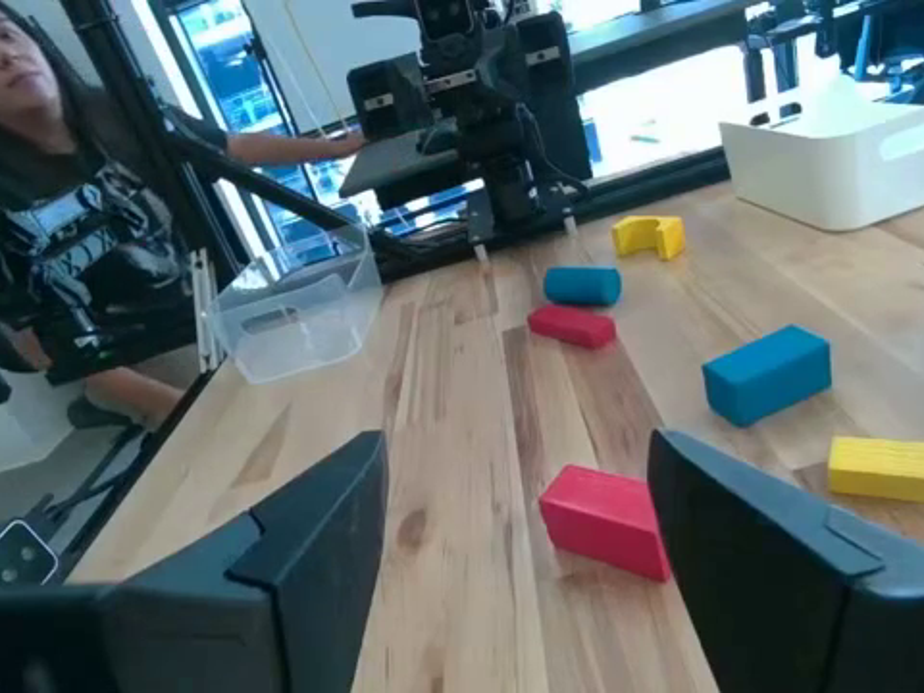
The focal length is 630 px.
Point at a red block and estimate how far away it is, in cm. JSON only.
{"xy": [597, 511], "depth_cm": 28.0}
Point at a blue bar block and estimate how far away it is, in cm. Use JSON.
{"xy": [759, 378], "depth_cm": 33.1}
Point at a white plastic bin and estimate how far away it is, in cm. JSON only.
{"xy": [842, 166], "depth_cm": 47.4}
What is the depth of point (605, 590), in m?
0.27
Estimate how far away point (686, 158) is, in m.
0.74
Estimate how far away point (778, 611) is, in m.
0.07
